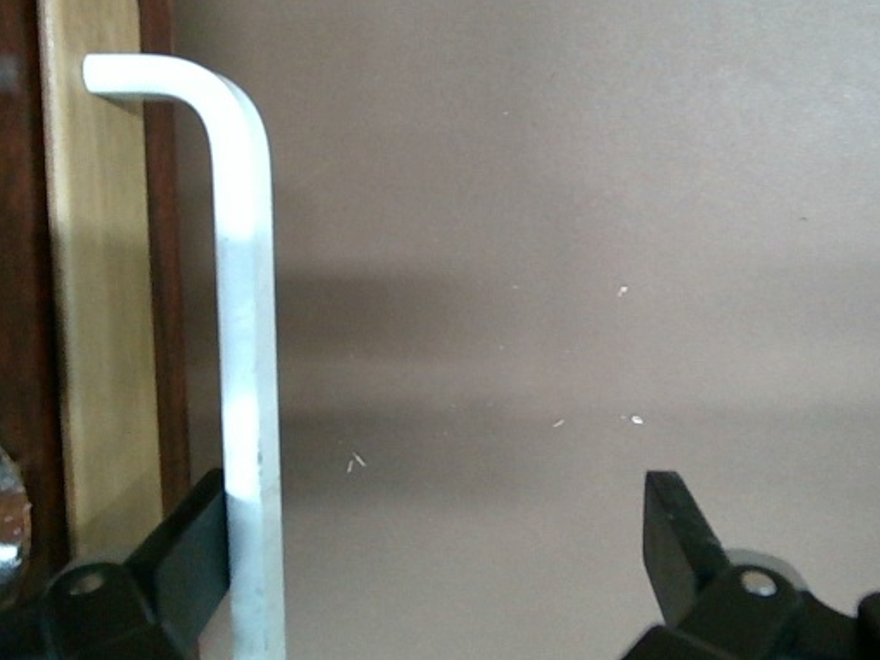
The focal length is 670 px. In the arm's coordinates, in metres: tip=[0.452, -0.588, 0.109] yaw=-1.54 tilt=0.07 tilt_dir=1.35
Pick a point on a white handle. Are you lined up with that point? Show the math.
White handle: pixel (246, 351)
Spot straight below the gripper: (485, 380)
Error right in the picture ≈ -0.035 m
Error up in the picture ≈ 0.046 m
Picture right, in the arm's axes = (cos(yaw), sin(yaw)) = (cos(-1.54), sin(-1.54)) = (0.031, -1.000)
Picture up, in the arm's axes = (-sin(yaw), cos(yaw)) = (1.000, 0.031)
Move = error right × picture right + error up × picture up = -0.035 × (0.031, -1.000) + 0.046 × (1.000, 0.031) = (0.045, 0.036) m
Target = tip + move = (0.452, -0.588) + (0.045, 0.036) = (0.497, -0.552) m
Length of the move = √(0.045² + 0.036²) = 0.058 m
Lined up (within 0.02 m)? 0.058 ≥ 0.02, so no
